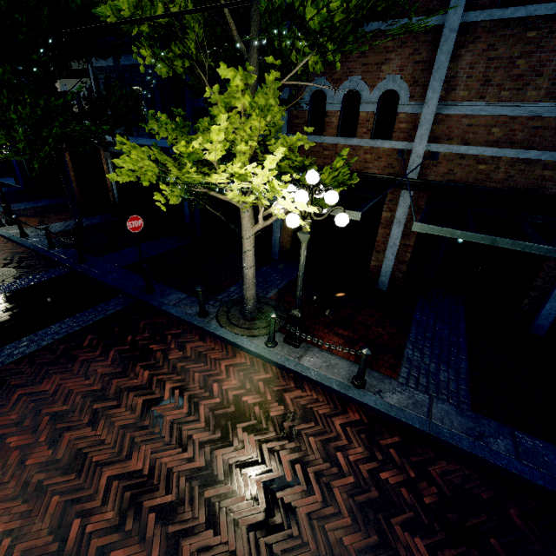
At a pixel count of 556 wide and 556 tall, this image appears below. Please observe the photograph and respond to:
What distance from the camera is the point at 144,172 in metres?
4.35

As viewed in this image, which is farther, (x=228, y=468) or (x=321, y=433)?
(x=321, y=433)

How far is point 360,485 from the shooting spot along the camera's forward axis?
3.95 metres

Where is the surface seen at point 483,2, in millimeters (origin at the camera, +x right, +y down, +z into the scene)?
(4250, -5705, 5750)

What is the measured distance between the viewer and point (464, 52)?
6156 mm

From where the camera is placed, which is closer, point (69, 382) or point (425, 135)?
point (69, 382)

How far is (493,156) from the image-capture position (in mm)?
6555

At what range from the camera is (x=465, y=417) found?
4879 mm

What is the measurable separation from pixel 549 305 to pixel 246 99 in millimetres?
8470

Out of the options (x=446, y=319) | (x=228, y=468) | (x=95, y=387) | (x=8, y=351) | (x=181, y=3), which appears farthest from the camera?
(x=446, y=319)

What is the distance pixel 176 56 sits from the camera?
4.05 meters

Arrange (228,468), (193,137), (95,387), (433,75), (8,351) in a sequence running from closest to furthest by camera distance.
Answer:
1. (228,468)
2. (193,137)
3. (95,387)
4. (8,351)
5. (433,75)

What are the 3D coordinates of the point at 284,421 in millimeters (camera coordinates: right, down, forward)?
(111, 2455, 4746)

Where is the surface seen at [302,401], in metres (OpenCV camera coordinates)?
(0.46, 2.28, 5.12)

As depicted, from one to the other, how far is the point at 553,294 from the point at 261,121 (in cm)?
800

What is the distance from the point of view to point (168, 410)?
4.80 m

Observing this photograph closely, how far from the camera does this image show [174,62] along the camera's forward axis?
406 cm

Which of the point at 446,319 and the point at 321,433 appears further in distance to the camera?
the point at 446,319

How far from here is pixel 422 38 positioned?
21.0ft

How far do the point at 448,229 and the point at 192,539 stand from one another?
5951 mm

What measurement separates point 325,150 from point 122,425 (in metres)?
8.33

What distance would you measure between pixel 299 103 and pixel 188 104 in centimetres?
611

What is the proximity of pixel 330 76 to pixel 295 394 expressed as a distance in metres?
8.15
